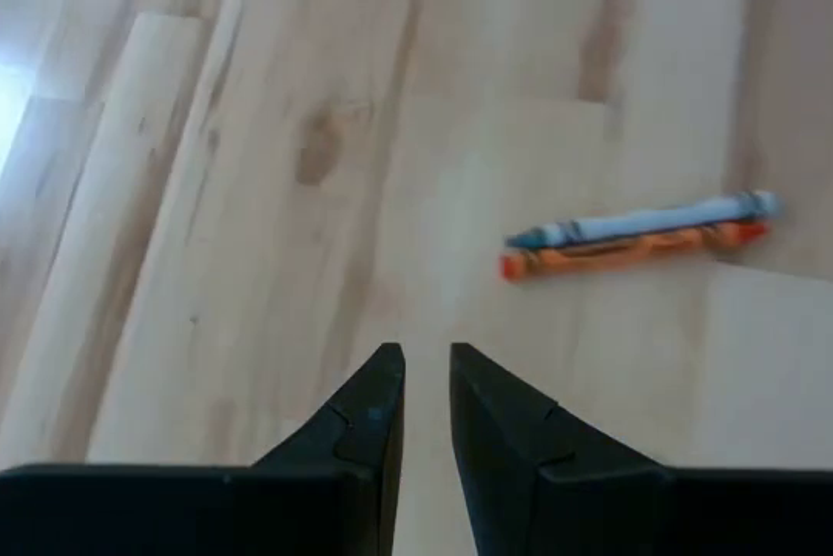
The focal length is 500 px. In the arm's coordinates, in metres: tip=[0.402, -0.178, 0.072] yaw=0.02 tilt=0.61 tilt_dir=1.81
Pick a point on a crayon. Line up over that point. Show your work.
Crayon: at (722, 237)
Where the gripper would land: (445, 385)
Error right in the image ≈ 0.098 m
Error up in the image ≈ 0.049 m
Image right, in the arm's axes = (cos(yaw), sin(yaw)) = (cos(0.02), sin(0.02)) = (1.000, 0.020)
Image up, in the arm's axes = (-sin(yaw), cos(yaw)) = (-0.020, 1.000)
Move = error right × image right + error up × image up = 0.098 × (1.000, 0.020) + 0.049 × (-0.020, 1.000) = (0.097, 0.051) m
New position = tip + move = (0.402, -0.178) + (0.097, 0.051) = (0.499, -0.127) m
Length of the move = √(0.097² + 0.051²) = 0.110 m
Lined up before moving (within 0.02 m)? 0.110 ≥ 0.02, so no
